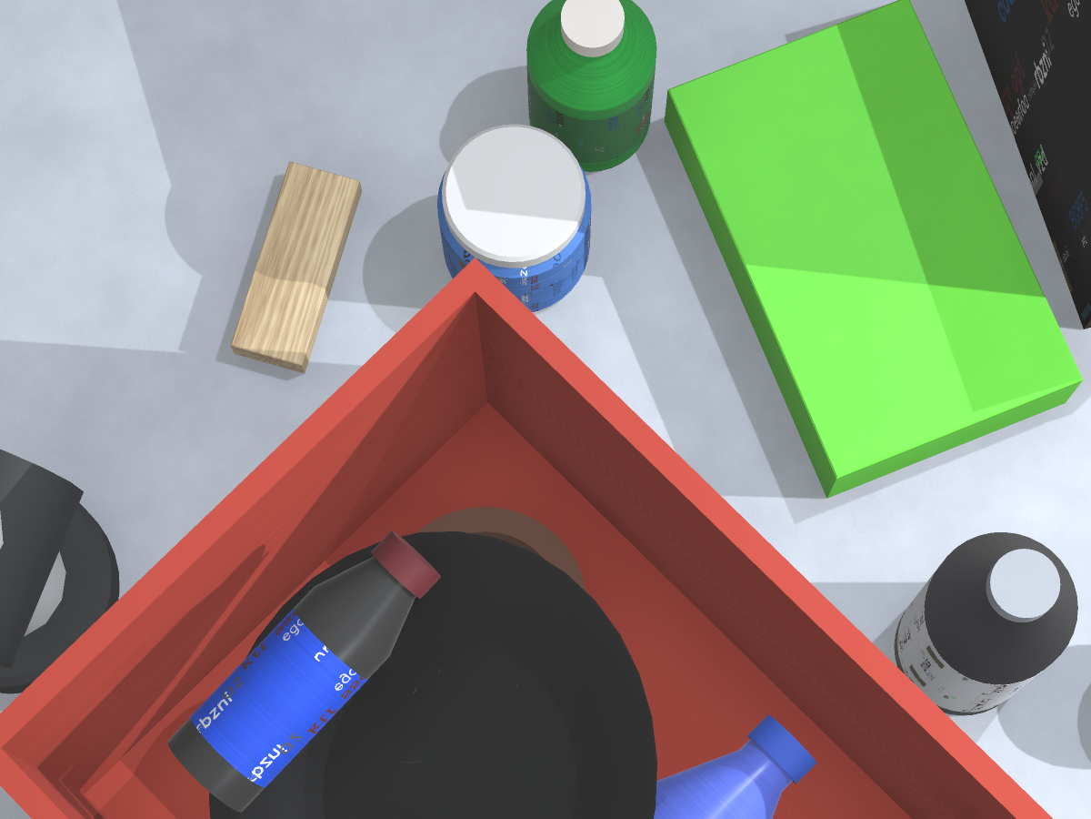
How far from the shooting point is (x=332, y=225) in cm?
146.3

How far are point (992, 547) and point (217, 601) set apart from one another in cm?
35.1

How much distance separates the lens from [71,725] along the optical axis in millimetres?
1278

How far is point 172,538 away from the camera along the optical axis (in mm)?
1448

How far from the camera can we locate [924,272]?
55.96 inches

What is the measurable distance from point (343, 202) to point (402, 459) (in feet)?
0.487

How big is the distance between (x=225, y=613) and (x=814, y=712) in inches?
11.35

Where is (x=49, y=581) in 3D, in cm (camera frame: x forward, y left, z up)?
(137.1, 23.5, -8.1)

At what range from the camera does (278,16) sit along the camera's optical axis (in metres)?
1.508

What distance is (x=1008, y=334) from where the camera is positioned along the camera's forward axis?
1414 millimetres

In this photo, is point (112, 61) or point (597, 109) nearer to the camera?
point (597, 109)

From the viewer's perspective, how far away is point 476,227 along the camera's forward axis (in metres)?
1.383

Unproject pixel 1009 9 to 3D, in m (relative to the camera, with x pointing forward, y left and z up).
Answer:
(1.424, -0.229, 0.197)

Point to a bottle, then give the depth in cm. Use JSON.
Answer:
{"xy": [592, 77], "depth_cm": 137.9}

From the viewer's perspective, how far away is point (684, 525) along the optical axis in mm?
1284

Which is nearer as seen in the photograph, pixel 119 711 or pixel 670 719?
pixel 119 711

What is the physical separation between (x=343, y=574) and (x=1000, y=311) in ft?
1.208

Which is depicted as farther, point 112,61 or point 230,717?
point 112,61
